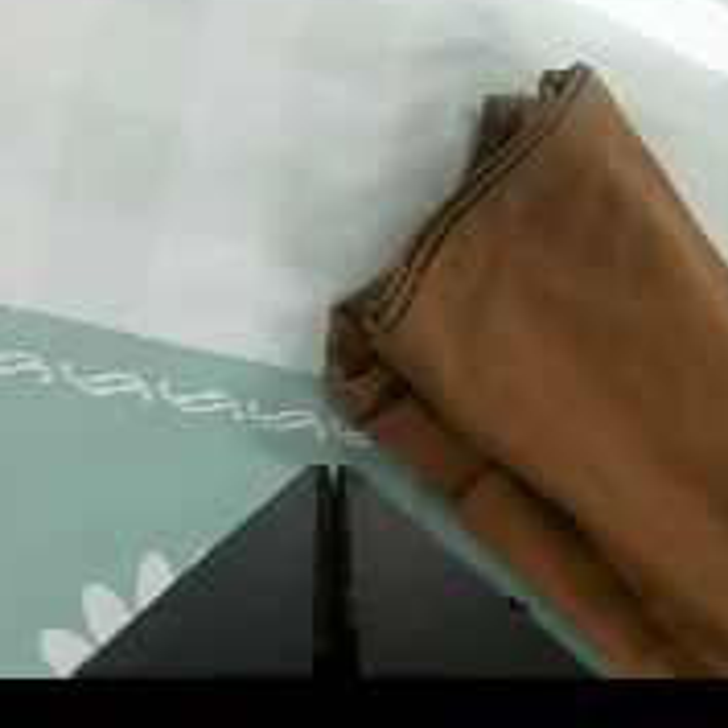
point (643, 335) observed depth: 0.41 m
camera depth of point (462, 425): 0.38 m
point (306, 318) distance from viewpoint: 0.37 m
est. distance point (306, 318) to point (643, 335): 0.14 m
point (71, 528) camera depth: 0.33 m
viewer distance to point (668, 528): 0.42 m
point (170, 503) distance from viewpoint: 0.34 m
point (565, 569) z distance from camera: 0.42 m
